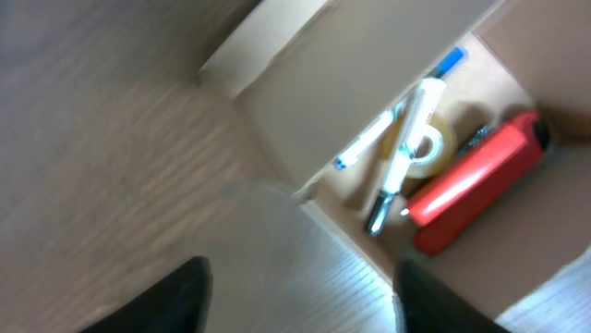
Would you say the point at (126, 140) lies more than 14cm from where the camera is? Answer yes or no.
yes
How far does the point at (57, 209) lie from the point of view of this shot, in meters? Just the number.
0.304
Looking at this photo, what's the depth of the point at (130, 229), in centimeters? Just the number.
30.0
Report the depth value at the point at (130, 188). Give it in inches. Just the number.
11.6
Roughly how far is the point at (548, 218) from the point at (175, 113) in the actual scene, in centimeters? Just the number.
31.1
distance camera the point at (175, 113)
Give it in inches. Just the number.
11.1
